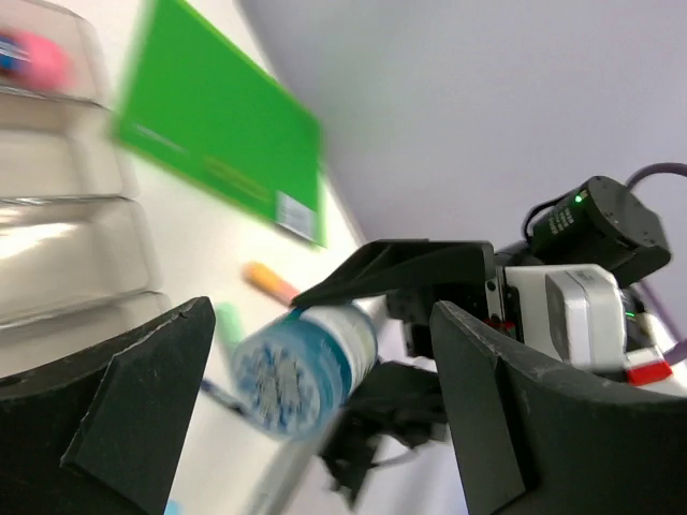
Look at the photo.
Input: Work out whether the spot at 205,135 or the spot at 267,28 is the more distant one. Return JSON.
Output: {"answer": "spot at 267,28"}
Input: camera to the spot at 655,90 distance pls
In cm, please. A rough figure will do. Return JSON.
Output: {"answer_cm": 53}
Input: How far does the spot at 451,194 lie from the point of view of this shot, in cm? A rough figure will do. Return JSON.
Output: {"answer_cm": 71}
Input: Relative to the camera, is the spot at 493,317 farther off than the spot at 89,243? Return JSON.
Output: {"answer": false}
Input: What distance separates the spot at 329,162 from the camera, in cm? A rough figure will do. Return JSON.
Output: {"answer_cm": 77}
Input: Can you estimate how far the spot at 89,243 is from the spot at 329,162, in cm? A rough figure will do. Return JSON.
Output: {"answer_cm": 48}
